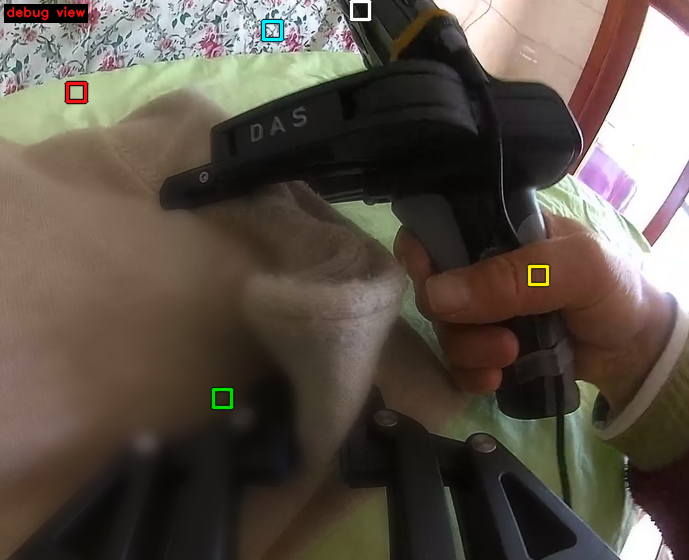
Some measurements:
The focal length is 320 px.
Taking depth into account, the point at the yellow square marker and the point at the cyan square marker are 19.9 inches apart.
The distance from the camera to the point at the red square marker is 8.1 inches.
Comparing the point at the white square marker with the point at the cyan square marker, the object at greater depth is the point at the cyan square marker.
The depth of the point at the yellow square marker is 3.5 inches.
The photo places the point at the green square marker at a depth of 4.0 inches.
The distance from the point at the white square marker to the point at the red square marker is 13.3 inches.
